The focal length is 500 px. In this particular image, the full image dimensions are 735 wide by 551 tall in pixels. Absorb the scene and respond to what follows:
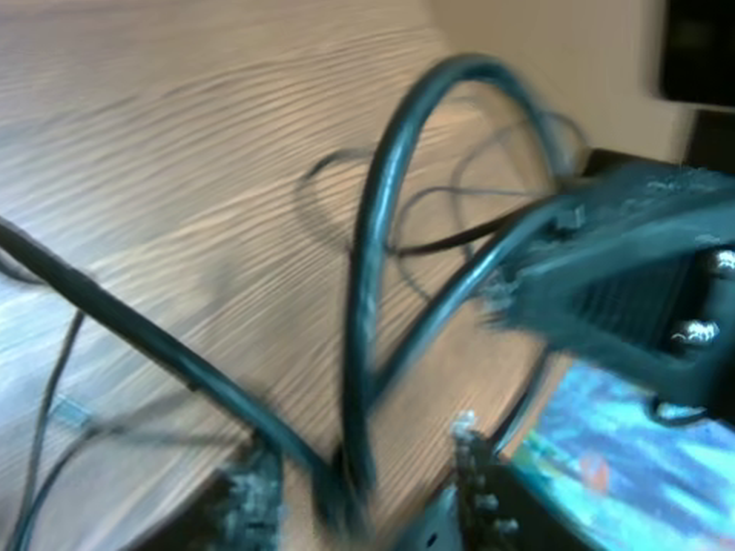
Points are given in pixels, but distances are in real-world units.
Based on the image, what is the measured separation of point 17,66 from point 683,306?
0.48 m

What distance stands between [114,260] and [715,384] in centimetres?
40.3

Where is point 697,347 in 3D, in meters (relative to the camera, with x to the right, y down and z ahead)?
(0.092, 0.020, 0.135)

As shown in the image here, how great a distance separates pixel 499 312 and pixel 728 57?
104 mm

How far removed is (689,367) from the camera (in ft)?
0.45

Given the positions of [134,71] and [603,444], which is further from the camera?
[603,444]

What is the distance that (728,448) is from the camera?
793 millimetres

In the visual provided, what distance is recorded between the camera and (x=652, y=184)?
0.14 metres

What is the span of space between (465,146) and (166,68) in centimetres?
41.7

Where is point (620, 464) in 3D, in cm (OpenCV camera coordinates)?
(49.1, 36.6, 95.1)

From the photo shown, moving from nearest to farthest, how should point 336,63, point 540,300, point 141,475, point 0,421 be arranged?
point 540,300
point 0,421
point 141,475
point 336,63

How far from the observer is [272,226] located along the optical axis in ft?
1.63

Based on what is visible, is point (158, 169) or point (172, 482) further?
point (158, 169)

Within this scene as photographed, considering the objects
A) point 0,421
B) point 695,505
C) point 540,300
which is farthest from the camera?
point 695,505

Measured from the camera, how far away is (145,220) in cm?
42.5

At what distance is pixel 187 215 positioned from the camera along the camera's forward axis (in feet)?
1.47

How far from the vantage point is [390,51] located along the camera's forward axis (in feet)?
2.22

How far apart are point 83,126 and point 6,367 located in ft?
0.66

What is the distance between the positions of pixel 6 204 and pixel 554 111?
659 mm

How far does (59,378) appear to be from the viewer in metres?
0.36

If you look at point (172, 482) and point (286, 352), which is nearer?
point (172, 482)

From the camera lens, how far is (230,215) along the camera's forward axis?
0.47 meters

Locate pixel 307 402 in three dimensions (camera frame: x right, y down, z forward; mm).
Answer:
(-56, 120, 472)
